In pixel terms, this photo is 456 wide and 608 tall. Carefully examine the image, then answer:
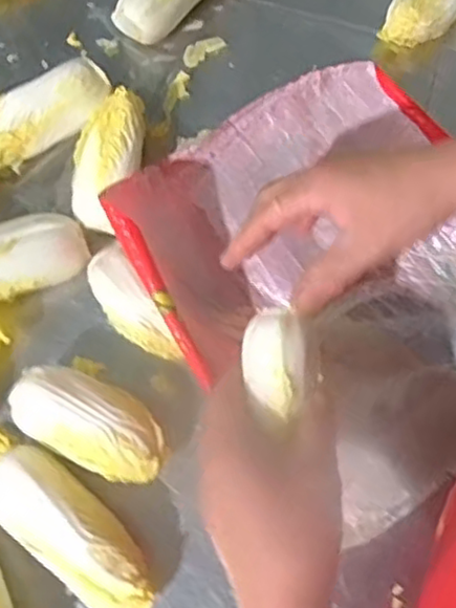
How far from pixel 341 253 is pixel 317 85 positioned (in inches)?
7.91

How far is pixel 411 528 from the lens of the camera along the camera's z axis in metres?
0.482

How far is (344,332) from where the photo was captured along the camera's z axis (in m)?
0.507

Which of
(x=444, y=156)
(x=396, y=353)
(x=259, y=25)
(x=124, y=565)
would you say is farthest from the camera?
(x=259, y=25)

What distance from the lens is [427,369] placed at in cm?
50.1

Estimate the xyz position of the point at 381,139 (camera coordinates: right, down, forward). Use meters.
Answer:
(0.119, -0.128, 0.529)

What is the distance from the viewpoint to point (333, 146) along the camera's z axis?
21.19 inches

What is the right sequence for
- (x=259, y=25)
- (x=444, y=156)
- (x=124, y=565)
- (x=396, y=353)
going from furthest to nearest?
(x=259, y=25) > (x=396, y=353) > (x=124, y=565) > (x=444, y=156)

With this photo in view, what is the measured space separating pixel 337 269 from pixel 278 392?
0.075 meters

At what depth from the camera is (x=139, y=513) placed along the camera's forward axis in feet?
1.637

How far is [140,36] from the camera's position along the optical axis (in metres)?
0.531

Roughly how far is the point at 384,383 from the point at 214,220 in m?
0.172

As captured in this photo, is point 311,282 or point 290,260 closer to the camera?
point 311,282

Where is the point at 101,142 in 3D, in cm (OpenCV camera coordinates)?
(-9.0, -11.6, 49.7)

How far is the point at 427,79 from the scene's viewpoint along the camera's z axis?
53.9 cm

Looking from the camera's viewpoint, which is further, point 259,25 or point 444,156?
point 259,25

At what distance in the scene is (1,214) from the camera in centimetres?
53.6

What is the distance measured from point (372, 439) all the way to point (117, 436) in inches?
6.92

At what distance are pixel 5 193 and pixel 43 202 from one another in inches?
1.44

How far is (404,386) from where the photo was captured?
502 mm

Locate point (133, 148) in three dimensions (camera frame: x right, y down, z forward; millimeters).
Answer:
(-68, -113, 502)

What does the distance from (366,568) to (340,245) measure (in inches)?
9.17
